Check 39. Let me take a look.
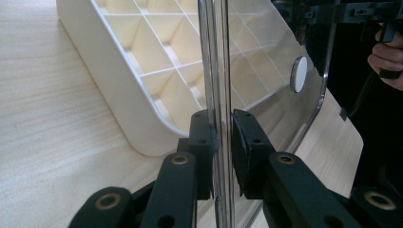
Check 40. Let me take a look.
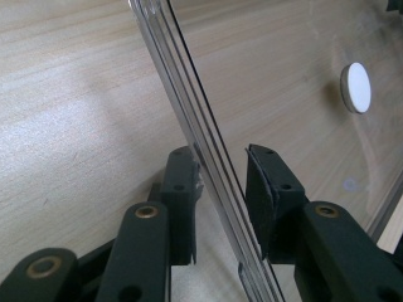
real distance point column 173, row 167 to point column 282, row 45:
5 inches.
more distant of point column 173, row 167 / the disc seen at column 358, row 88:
The disc seen at column 358, row 88.
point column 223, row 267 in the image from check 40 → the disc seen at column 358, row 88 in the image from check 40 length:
6 inches.
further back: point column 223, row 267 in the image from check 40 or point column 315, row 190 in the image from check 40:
Point column 315, row 190 in the image from check 40.
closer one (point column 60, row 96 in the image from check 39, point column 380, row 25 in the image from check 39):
Point column 60, row 96 in the image from check 39.
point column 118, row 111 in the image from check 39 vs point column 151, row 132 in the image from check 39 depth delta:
1 inch.
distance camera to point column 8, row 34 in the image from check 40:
4 inches.
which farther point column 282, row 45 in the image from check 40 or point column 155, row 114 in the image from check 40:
Point column 282, row 45 in the image from check 40.
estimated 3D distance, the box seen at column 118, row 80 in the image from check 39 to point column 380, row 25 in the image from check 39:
14 inches.
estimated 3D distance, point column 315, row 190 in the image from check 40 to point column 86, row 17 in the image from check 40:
6 inches.
